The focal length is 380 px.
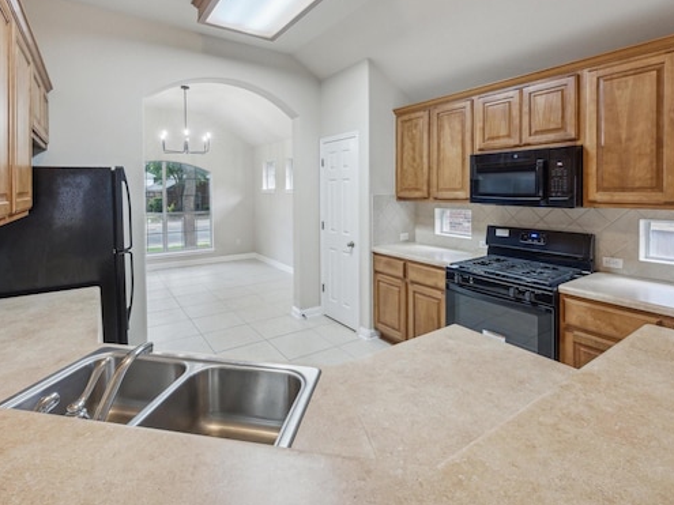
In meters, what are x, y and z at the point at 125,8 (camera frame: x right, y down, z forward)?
(-1.76, -2.03, 2.98)

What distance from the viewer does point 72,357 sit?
4.48 feet

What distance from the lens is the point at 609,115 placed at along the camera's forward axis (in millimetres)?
2416

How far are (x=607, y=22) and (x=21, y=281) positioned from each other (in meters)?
4.02

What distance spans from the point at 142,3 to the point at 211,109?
4.29 metres

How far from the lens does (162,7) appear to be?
9.73 feet

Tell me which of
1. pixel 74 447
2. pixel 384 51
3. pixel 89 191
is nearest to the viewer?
pixel 74 447

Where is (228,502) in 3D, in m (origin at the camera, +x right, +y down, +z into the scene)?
(-0.16, 0.36, 0.55)

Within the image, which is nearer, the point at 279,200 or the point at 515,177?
the point at 515,177

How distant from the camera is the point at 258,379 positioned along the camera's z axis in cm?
126

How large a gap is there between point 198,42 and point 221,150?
4612 millimetres

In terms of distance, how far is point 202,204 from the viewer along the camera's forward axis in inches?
315

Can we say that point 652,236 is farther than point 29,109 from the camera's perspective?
Yes

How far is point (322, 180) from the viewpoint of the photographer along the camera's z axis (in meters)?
4.37

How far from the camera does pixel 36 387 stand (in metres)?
1.15

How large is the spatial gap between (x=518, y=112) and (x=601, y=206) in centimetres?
90

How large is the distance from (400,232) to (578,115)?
191cm

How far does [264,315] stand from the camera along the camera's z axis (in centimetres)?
466

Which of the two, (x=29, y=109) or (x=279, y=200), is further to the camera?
(x=279, y=200)

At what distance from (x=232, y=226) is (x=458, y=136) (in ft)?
19.6

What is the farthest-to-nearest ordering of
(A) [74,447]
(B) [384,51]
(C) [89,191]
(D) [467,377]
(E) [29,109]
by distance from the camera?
1. (B) [384,51]
2. (C) [89,191]
3. (E) [29,109]
4. (D) [467,377]
5. (A) [74,447]

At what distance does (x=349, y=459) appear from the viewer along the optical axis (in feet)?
2.12

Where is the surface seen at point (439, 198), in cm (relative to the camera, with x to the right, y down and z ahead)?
(93, -51, 350)
